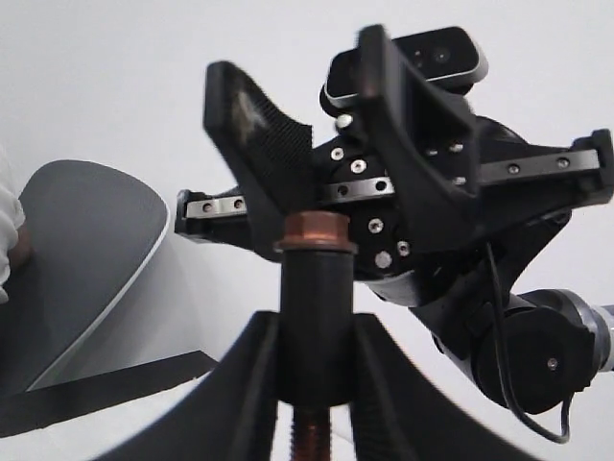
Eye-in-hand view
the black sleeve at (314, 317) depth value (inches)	4.1
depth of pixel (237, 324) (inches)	33.2
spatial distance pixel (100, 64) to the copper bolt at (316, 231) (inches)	39.3
